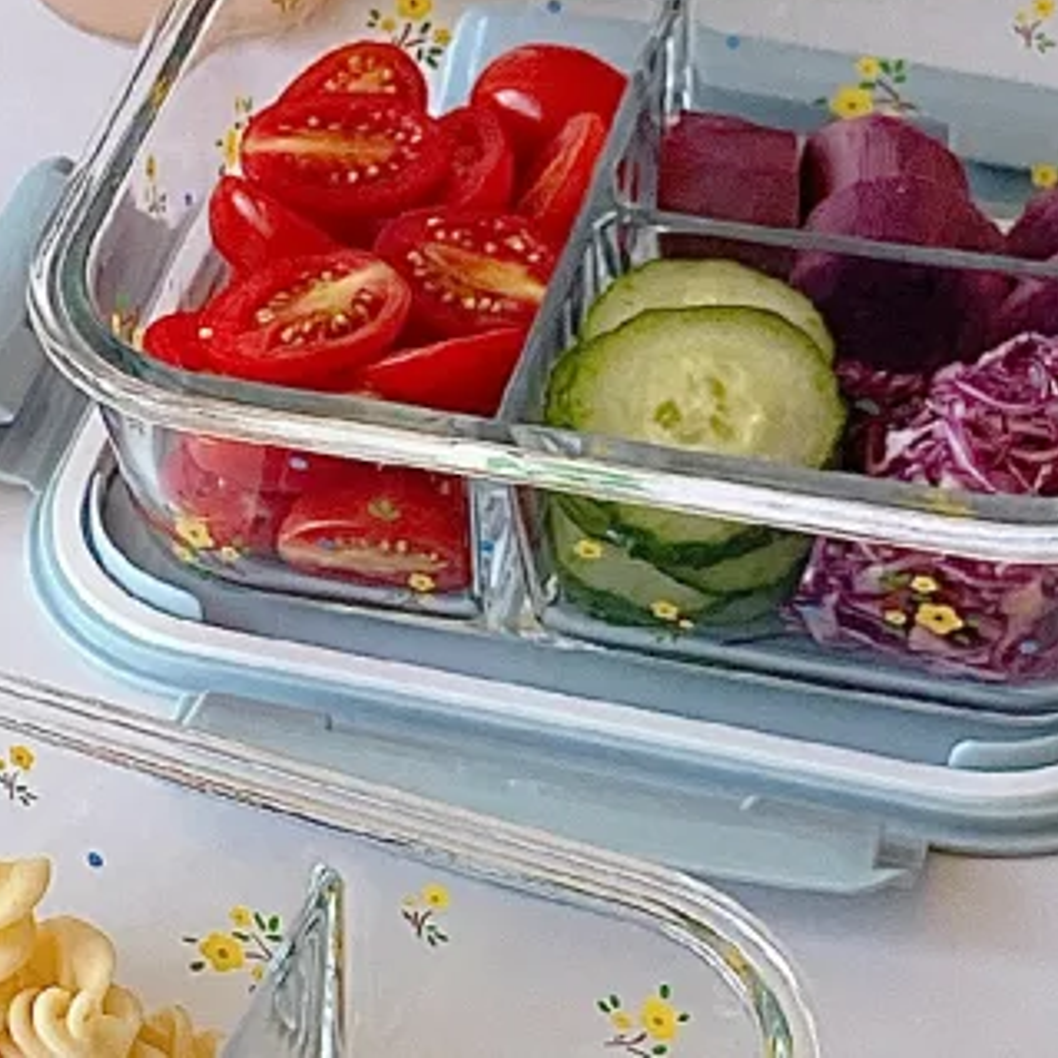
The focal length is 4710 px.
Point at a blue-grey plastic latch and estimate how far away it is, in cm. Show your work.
Position in the image: (598, 800)
Edge pixels: (180, 714), (917, 873)
Apparent size = √((917 − 180)² + (873 − 714)²) = 754 px
Real size ≈ 11.5 cm
Depth = focal length × real size / apparent size = 4710 × 11.5 / 754 = 71.8 cm
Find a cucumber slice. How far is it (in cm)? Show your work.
Position in the image: (701, 402)
Edge pixels: (548, 402), (844, 402)
Apparent size = 844 − 548 = 296 px
Real size ≈ 4.6 cm
Depth = focal length × real size / apparent size = 4710 × 4.6 / 296 = 73.2 cm
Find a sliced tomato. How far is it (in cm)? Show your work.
Position in the image: (306, 320)
Edge pixels: (207, 346), (409, 293)
Apparent size = √((409 − 207)² + (346 − 293)²) = 209 px
Real size ≈ 3.3 cm
Depth = focal length × real size / apparent size = 4710 × 3.3 / 209 = 74.4 cm
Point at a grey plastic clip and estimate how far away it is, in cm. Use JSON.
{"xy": [1, 353], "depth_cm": 79.2}
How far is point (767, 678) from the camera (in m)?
0.740
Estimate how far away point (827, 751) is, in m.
0.732
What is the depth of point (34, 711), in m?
0.709
